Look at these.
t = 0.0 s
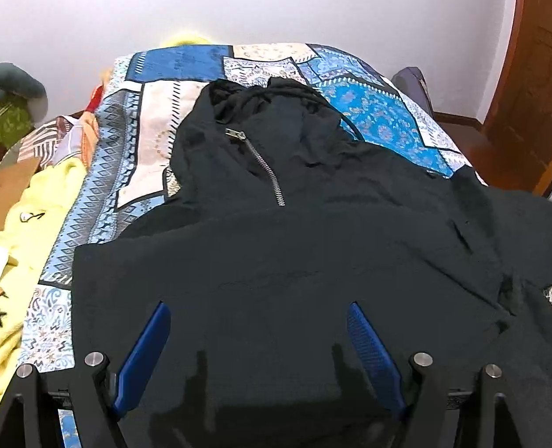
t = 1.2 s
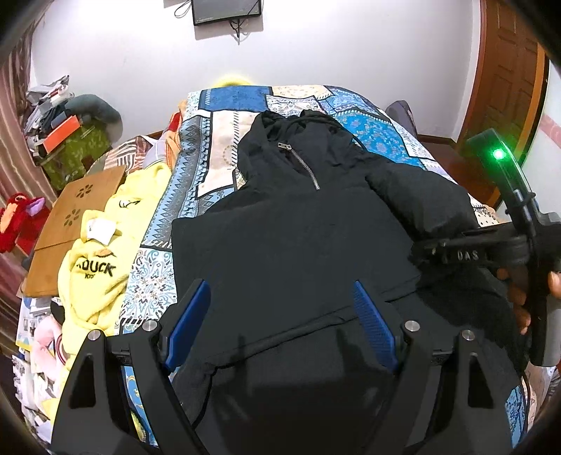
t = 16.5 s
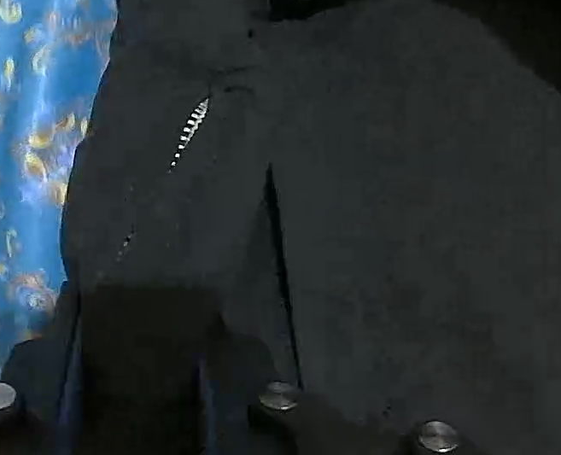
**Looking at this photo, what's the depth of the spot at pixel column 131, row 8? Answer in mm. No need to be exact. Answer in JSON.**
{"answer_mm": 157}

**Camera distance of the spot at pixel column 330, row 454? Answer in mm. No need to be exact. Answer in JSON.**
{"answer_mm": 77}

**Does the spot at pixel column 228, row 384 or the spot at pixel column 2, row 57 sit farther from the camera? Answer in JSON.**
{"answer": "spot at pixel column 2, row 57"}

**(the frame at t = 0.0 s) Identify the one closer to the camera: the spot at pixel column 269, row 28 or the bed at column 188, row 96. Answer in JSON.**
{"answer": "bed at column 188, row 96"}

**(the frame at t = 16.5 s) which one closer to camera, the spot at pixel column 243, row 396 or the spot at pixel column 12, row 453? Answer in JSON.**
{"answer": "spot at pixel column 12, row 453"}

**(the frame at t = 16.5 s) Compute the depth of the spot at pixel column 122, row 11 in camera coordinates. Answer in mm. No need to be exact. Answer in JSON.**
{"answer_mm": 157}

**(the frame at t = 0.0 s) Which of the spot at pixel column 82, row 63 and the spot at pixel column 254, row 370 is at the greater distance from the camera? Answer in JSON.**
{"answer": "spot at pixel column 82, row 63"}

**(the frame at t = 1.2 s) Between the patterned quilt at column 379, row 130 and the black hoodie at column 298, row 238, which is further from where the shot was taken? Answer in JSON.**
{"answer": "patterned quilt"}

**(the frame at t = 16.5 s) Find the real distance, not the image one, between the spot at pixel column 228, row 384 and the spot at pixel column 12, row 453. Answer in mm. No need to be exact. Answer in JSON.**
{"answer_mm": 41}

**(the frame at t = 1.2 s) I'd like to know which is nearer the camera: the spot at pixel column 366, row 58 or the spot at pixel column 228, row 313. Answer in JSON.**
{"answer": "spot at pixel column 228, row 313"}

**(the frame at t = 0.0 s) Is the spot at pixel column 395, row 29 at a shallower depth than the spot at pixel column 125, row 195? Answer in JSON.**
{"answer": false}

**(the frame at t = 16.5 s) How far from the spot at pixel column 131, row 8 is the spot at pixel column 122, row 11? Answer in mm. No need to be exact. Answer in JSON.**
{"answer_mm": 3}

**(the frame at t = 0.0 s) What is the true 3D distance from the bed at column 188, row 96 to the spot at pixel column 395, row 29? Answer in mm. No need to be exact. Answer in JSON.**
{"answer_mm": 1357}

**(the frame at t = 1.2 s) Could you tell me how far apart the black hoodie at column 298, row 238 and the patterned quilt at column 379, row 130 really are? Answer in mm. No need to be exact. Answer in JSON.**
{"answer_mm": 452}

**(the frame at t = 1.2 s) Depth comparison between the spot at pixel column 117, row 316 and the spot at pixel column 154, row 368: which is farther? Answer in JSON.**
{"answer": "spot at pixel column 117, row 316"}

